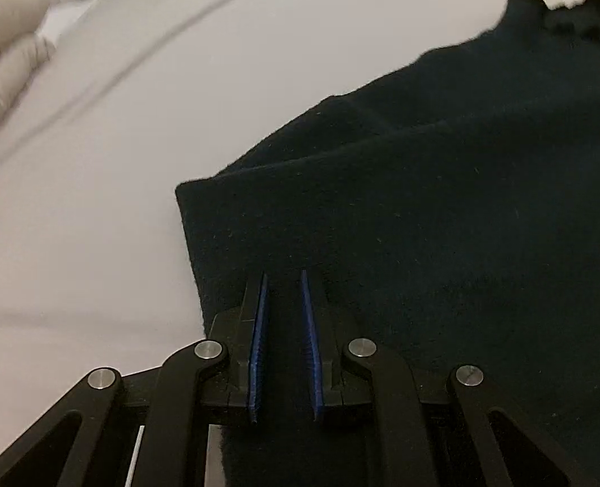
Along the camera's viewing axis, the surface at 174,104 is 24.8 centimeters out.
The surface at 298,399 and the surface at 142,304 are 9.4 centimeters apart.
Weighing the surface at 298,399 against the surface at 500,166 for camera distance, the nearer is the surface at 298,399.
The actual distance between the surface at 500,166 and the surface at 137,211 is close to 19.2 centimeters.
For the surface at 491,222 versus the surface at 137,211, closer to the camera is the surface at 491,222.
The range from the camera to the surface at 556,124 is 12.6 centimeters.
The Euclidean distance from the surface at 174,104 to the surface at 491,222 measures 23.6 centimeters.
